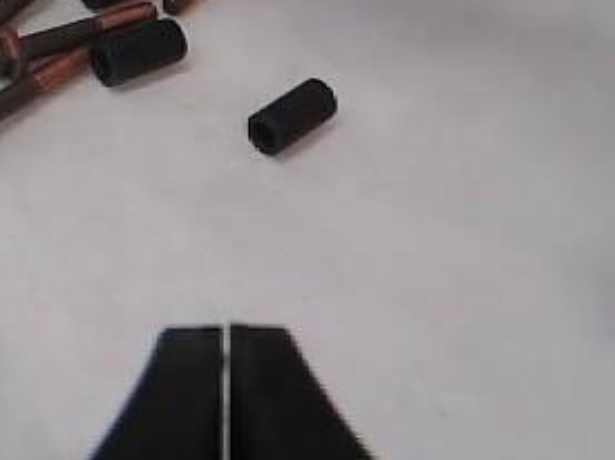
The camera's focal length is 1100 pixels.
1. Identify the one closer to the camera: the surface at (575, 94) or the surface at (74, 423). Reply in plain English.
The surface at (74, 423) is nearer.
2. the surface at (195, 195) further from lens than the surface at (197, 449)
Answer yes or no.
Yes
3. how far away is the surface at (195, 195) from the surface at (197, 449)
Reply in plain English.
Roughly 11.6 inches in a straight line.
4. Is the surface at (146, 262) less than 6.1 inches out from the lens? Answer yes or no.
No
